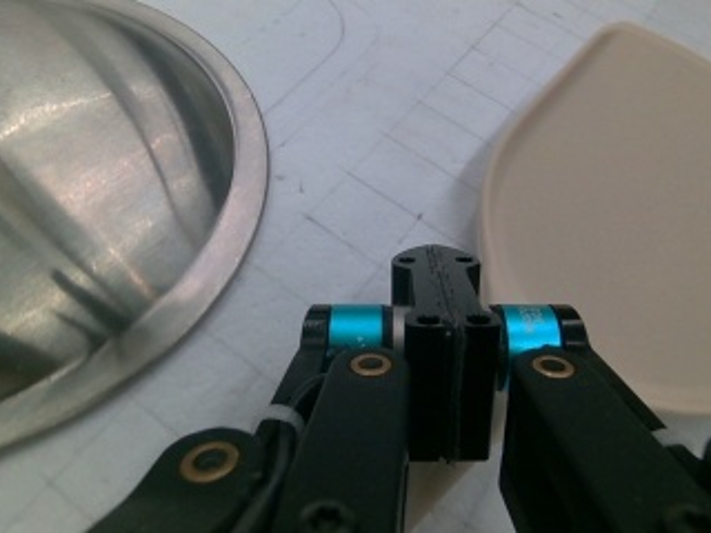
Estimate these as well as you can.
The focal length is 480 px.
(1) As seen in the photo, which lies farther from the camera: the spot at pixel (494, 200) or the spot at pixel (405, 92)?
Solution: The spot at pixel (405, 92)
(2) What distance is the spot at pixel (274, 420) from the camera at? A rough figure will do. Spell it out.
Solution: Six centimetres
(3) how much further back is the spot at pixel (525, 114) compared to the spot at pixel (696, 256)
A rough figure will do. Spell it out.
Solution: Three centimetres
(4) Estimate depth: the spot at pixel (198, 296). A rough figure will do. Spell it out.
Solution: Eleven centimetres
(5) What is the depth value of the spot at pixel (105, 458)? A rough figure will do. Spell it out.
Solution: Ten centimetres
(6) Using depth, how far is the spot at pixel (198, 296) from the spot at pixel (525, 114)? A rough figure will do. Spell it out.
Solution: Twelve centimetres
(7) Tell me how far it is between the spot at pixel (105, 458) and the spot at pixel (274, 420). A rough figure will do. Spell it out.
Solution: Five centimetres
